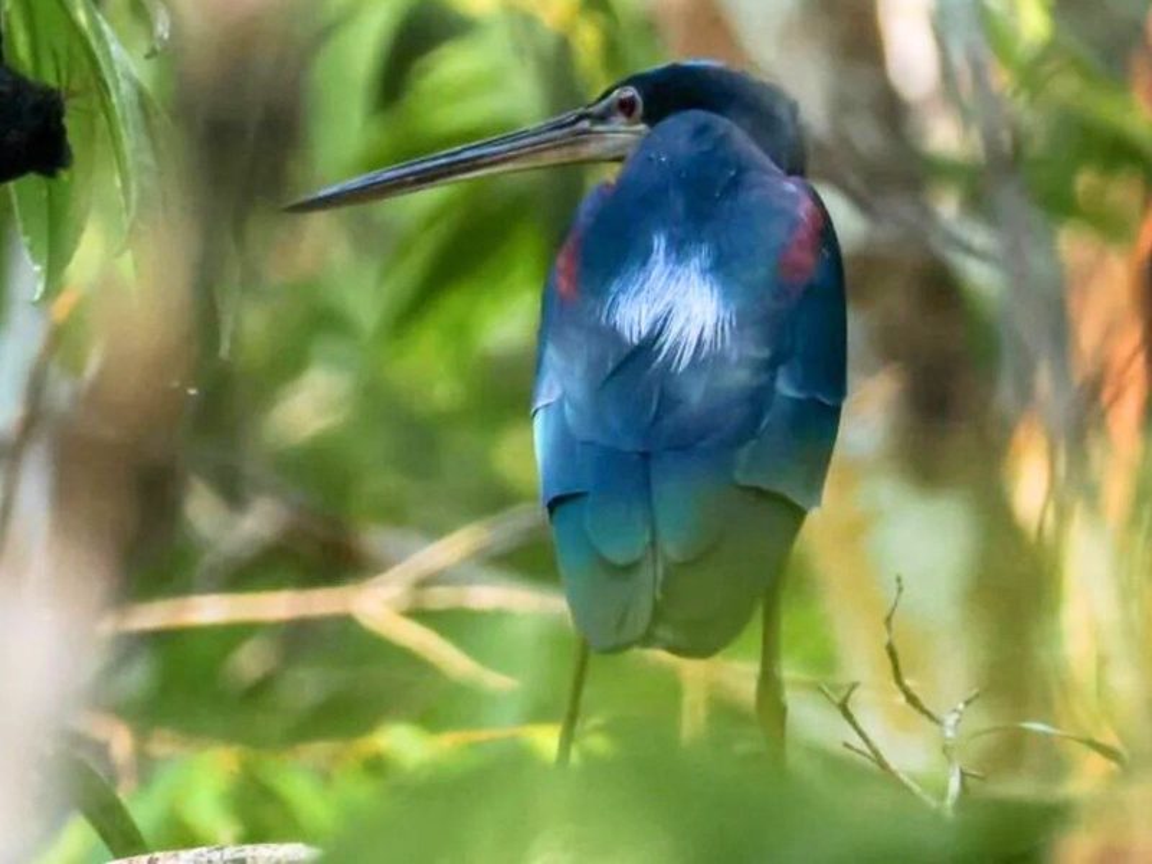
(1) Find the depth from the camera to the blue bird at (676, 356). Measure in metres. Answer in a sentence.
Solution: The blue bird at (676, 356) sits about 1.24 metres away.
